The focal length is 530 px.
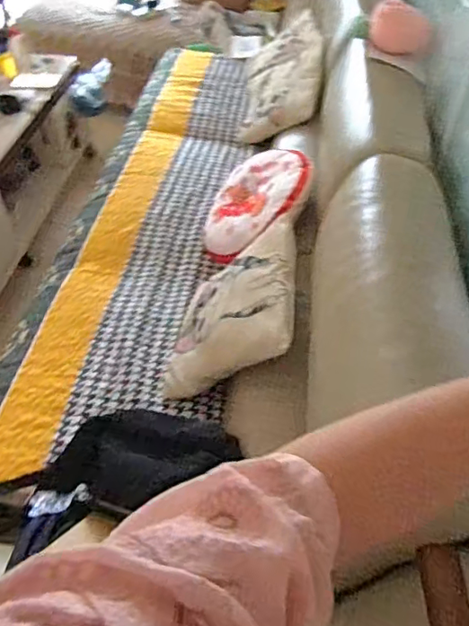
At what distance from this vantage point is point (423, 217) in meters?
0.862

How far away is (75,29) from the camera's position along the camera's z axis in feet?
6.725

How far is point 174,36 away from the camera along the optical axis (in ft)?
6.739

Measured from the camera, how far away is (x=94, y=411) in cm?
114.0

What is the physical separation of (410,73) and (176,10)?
1350 mm

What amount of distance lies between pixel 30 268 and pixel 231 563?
1810 millimetres

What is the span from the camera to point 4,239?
5.254ft

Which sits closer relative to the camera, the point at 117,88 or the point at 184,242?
the point at 184,242

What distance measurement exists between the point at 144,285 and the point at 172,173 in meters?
0.433

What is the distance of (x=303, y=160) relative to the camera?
1298mm

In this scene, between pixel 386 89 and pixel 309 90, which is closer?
pixel 386 89

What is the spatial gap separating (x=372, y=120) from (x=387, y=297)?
51.5cm

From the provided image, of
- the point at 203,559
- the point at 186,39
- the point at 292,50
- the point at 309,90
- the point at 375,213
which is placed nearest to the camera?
the point at 203,559

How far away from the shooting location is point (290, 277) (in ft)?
3.526

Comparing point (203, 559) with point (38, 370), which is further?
point (38, 370)

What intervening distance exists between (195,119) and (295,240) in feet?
2.683

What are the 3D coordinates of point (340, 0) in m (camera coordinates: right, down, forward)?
(0.337, -0.996, 1.541)

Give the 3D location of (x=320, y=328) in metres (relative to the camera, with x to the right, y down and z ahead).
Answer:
(0.155, 0.020, 0.948)

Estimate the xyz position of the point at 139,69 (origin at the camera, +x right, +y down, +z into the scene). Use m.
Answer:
(-0.395, -1.029, 2.112)

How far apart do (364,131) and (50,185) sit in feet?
3.901

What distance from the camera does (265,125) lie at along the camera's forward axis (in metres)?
1.636

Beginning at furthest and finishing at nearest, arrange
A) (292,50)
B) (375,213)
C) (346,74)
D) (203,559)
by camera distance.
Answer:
(292,50)
(346,74)
(375,213)
(203,559)

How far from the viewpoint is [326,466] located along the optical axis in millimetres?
377
